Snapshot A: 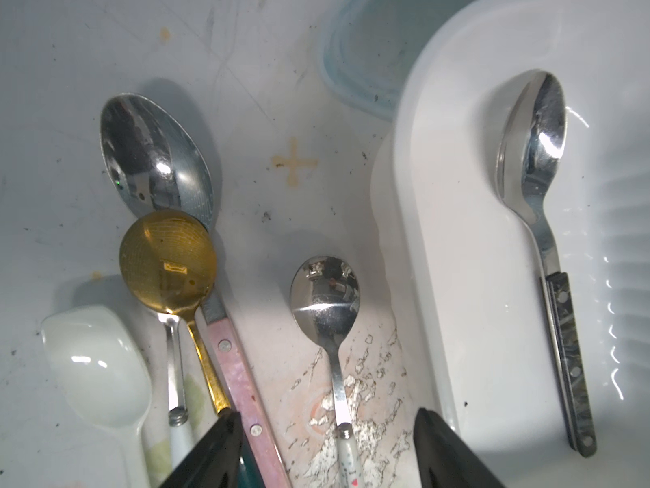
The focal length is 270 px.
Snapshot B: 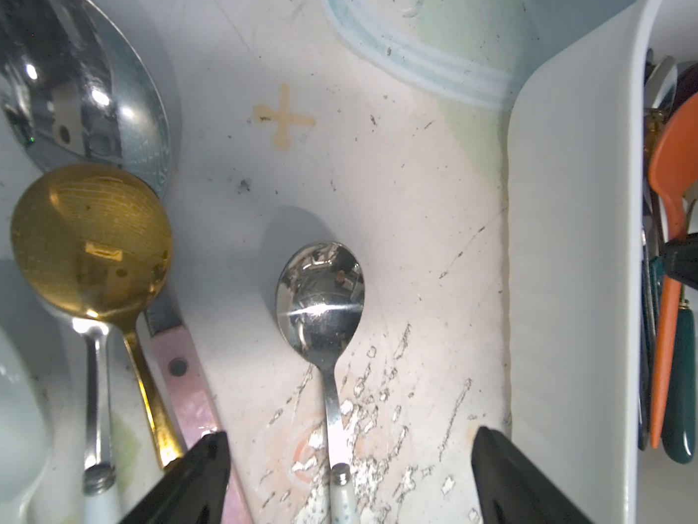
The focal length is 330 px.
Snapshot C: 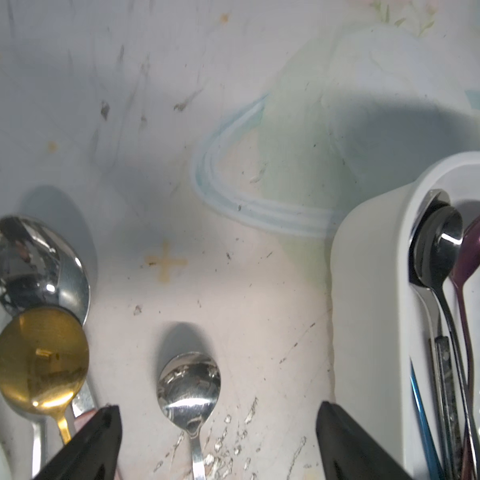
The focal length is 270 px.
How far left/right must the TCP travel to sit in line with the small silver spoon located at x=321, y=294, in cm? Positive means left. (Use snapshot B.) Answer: +1.1
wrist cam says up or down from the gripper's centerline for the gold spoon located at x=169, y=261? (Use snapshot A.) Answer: up
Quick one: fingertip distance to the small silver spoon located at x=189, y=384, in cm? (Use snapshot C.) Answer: 4.9
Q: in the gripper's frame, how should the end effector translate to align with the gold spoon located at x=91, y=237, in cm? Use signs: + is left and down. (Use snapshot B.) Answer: (+7.7, -4.4)
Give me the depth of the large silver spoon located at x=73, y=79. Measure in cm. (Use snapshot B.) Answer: 8.9
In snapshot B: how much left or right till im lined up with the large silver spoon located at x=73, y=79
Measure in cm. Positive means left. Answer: +7.5
